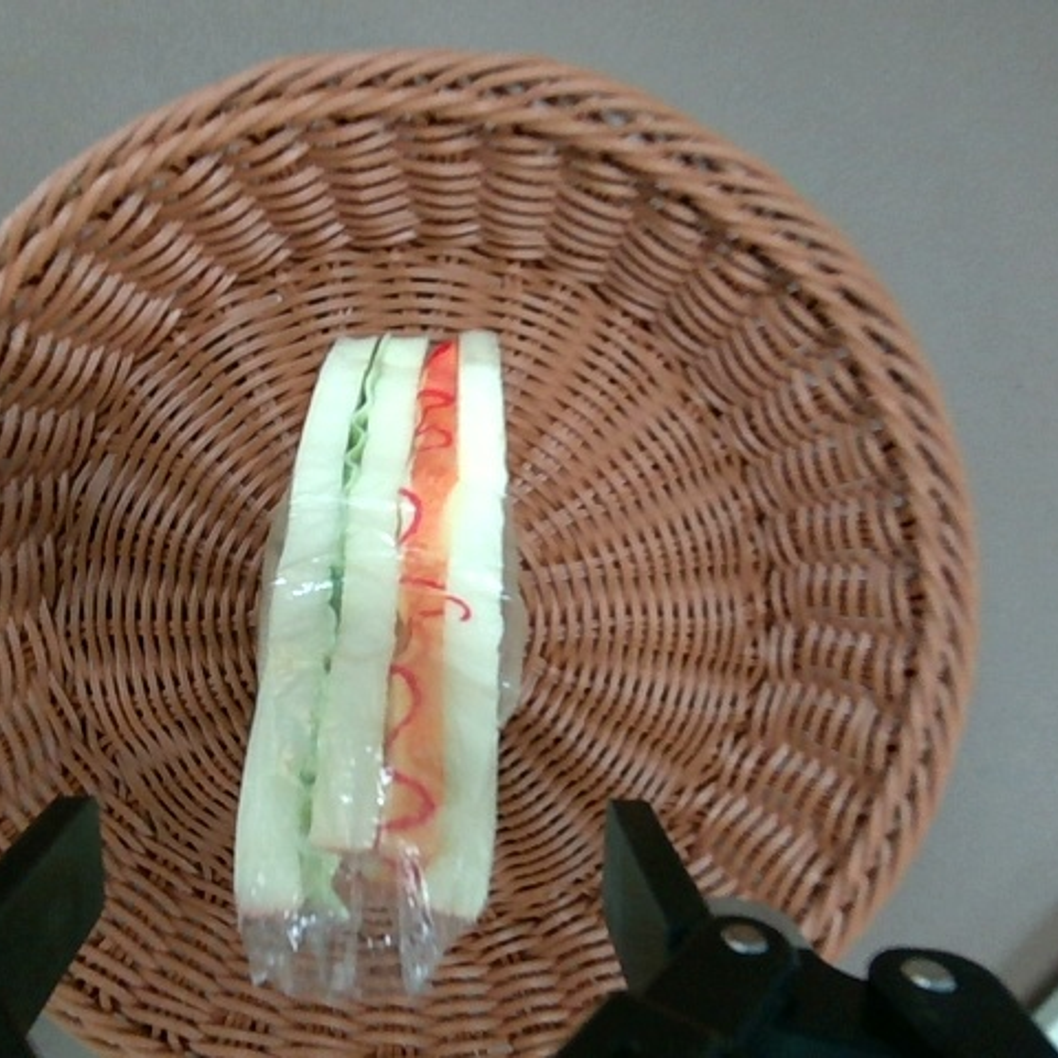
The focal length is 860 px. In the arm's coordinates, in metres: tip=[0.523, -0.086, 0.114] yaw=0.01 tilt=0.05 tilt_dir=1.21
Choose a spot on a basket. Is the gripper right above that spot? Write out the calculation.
Basket: pixel (40, 549)
Where the gripper would land: (359, 814)
Gap right in the picture ≈ -0.101 m
Gap up in the picture ≈ 0.039 m
Picture right, in the arm's axes = (cos(yaw), sin(yaw)) = (cos(0.01), sin(0.01)) = (1.000, 0.010)
Picture up, in the arm's axes = (-sin(yaw), cos(yaw)) = (-0.010, 1.000)
Move = gap right · picture right + gap up · picture up = -0.101 · (1.000, 0.010) + 0.039 · (-0.010, 1.000) = (-0.101, 0.038) m
Target = tip + move = (0.523, -0.086) + (-0.101, 0.038) = (0.422, -0.048) m
Distance to move = √((-0.101)² + 0.038²) = 0.108 m
Lined up (within 0.02 m)? 0.108 ≥ 0.02, so no
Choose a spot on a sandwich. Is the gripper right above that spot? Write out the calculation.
Sandwich: pixel (382, 664)
Where the gripper would land: (359, 814)
Gap right in the picture ≈ 0.005 m
Gap up in the picture ≈ 0.026 m
Picture right, in the arm's axes = (cos(yaw), sin(yaw)) = (cos(0.01), sin(0.01)) = (1.000, 0.010)
Picture up, in the arm's axes = (-sin(yaw), cos(yaw)) = (-0.010, 1.000)
Move = gap right · picture right + gap up · picture up = 0.005 · (1.000, 0.010) + 0.026 · (-0.010, 1.000) = (0.005, 0.026) m
Target = tip + move = (0.523, -0.086) + (0.005, 0.026) = (0.528, -0.060) m
Distance to move = √(0.005² + 0.026²) = 0.026 m
Lined up (within 0.02 m)? 0.026 ≥ 0.02, so no
